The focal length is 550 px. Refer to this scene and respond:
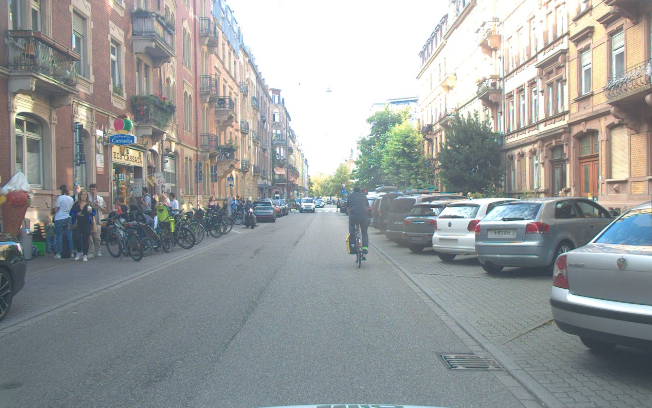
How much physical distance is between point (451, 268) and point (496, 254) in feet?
5.53

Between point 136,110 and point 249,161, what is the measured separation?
1385 inches

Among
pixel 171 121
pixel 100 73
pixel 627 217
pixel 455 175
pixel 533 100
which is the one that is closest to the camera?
pixel 627 217

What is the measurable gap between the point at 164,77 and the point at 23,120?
13133 millimetres

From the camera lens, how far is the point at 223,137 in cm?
4284

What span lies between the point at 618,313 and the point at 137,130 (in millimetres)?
21963

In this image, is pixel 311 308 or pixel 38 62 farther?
pixel 38 62

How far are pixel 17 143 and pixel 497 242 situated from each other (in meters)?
12.1

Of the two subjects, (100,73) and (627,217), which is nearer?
(627,217)

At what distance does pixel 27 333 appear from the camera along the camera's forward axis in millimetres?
6338

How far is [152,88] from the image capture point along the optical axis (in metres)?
25.6

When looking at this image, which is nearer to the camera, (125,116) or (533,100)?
(125,116)

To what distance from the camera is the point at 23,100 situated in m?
14.5

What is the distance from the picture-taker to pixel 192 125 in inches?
1318

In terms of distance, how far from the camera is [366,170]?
66982 mm

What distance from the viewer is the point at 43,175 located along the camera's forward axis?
16.0 metres

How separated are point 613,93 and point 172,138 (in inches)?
801

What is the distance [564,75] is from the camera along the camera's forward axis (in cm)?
2698

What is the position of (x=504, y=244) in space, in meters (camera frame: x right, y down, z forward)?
(3.24, 0.78, 10.23)

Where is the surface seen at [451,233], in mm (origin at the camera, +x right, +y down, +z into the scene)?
(2808, 719, 12802)

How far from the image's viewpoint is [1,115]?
44.7ft

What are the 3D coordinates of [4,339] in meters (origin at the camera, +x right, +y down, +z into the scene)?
(-3.58, 1.45, 6.00)

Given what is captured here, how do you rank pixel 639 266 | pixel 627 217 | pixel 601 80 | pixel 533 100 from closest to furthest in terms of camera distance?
pixel 639 266, pixel 627 217, pixel 601 80, pixel 533 100
